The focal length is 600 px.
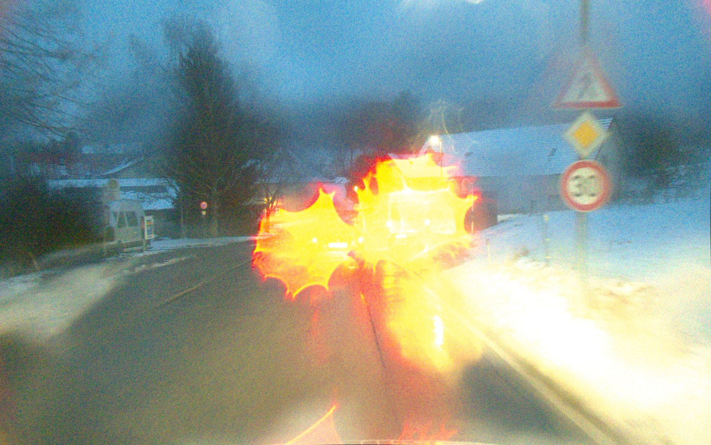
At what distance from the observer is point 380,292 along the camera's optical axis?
12972 mm

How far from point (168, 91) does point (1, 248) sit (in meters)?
19.2

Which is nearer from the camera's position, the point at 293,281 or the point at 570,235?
the point at 293,281

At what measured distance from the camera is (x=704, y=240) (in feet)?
49.5

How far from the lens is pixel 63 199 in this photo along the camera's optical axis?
913 inches

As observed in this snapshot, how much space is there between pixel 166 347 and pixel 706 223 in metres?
18.4

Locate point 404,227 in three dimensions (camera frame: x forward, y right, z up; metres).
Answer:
(28.23, 2.03, -0.40)

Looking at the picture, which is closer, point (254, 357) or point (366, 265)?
point (254, 357)

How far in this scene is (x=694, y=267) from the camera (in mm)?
11020

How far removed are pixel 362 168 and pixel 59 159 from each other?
6029 centimetres

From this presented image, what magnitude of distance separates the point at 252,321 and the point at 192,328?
98 cm

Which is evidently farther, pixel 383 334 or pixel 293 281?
pixel 293 281

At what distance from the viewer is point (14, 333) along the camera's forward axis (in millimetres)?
8962

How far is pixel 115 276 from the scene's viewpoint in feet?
58.5

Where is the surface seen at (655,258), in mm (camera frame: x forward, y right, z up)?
(12763, 6283, -804)

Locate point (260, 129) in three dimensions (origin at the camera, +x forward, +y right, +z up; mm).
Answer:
(42016, -7047, 5939)

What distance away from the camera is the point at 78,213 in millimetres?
24069

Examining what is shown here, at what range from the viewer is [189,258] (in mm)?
26498

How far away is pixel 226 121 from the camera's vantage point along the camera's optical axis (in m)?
37.2

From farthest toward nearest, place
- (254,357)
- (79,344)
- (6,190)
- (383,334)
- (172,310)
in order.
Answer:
1. (6,190)
2. (172,310)
3. (79,344)
4. (383,334)
5. (254,357)

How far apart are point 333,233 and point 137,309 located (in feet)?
19.1

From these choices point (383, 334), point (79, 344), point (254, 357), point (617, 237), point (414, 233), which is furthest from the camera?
point (414, 233)

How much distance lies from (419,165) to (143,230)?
162 feet
